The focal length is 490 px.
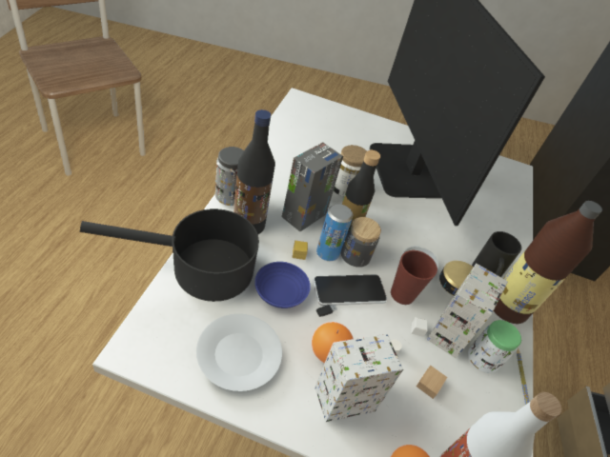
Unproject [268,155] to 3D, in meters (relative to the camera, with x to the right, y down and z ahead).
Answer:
(-0.073, -0.144, 0.972)

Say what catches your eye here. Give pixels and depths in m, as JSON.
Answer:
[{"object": "can", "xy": [334, 232], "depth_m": 1.028}, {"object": "bowl", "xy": [282, 285], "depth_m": 1.027}, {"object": "pencil", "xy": [522, 377], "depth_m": 0.972}, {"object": "block", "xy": [432, 382], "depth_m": 0.916}]

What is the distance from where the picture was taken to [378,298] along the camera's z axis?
1043mm

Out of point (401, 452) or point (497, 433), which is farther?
point (401, 452)

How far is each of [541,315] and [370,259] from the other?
1540 millimetres

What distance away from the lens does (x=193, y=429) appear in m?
1.658

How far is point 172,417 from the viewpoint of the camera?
1.673 metres

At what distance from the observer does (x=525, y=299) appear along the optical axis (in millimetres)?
1012

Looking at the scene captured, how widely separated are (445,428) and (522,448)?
243 millimetres

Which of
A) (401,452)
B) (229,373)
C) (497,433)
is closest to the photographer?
(497,433)

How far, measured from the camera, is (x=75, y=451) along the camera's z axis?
1544 mm

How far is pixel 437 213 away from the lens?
1.273 metres

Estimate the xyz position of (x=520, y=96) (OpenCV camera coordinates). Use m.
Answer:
(0.382, -0.234, 0.889)

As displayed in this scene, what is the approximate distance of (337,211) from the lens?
3.338 ft

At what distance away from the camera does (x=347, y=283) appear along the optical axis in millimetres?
1056

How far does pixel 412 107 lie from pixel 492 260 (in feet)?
1.552

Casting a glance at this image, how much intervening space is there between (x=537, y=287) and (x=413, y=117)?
0.557 m
